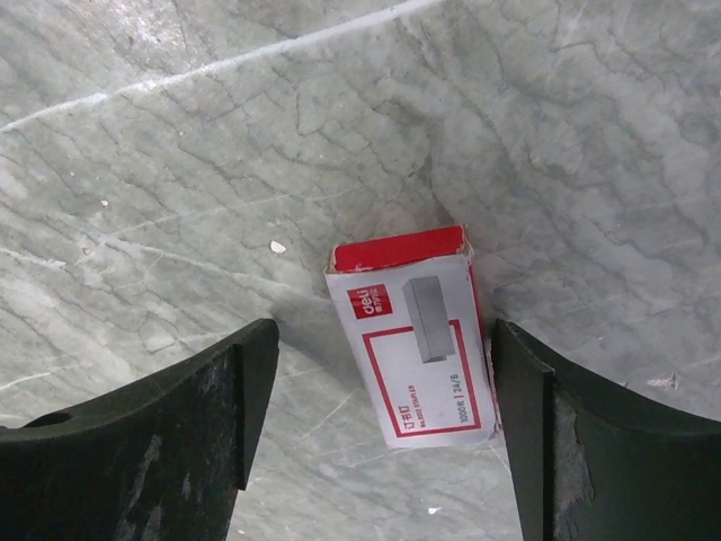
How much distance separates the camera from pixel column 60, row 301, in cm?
16.1 cm
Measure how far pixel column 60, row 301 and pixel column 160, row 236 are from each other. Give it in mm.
46 mm
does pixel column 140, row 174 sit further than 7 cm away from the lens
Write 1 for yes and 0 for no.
1
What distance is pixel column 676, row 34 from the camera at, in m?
0.100 m
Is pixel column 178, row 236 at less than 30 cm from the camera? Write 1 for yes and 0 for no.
1
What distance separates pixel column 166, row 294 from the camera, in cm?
15.5 cm
